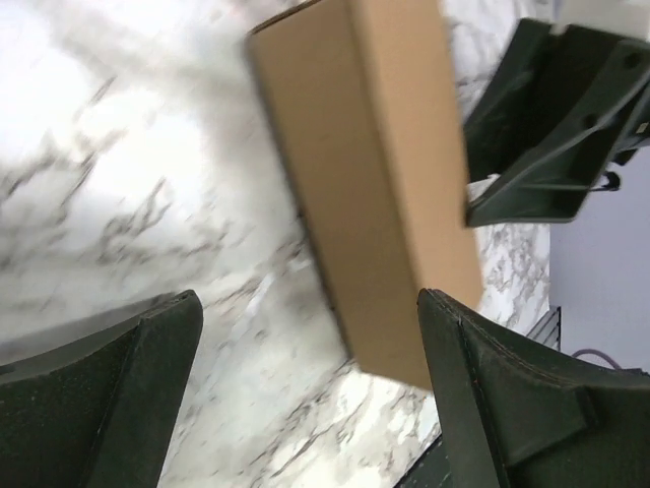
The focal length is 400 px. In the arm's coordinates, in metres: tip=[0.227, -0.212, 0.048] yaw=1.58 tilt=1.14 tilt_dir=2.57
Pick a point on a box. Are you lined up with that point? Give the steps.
Box: at (355, 75)
Going straight down, the gripper lands at: (244, 291)
Error right in the picture ≈ 0.009 m
Error up in the picture ≈ 0.082 m
Picture right, in the arm's axes = (cos(yaw), sin(yaw)) = (cos(1.58), sin(1.58)) = (-0.009, 1.000)
Picture up, in the arm's axes = (-sin(yaw), cos(yaw)) = (-1.000, -0.009)
Move = error right · picture right + error up · picture up = 0.009 · (-0.009, 1.000) + 0.082 · (-1.000, -0.009) = (-0.082, 0.008) m
Goal = tip + move = (0.227, -0.212) + (-0.082, 0.008) = (0.145, -0.204) m
Distance to move = √((-0.082)² + 0.008²) = 0.082 m
Lined up (within 0.02 m)? 0.082 ≥ 0.02, so no
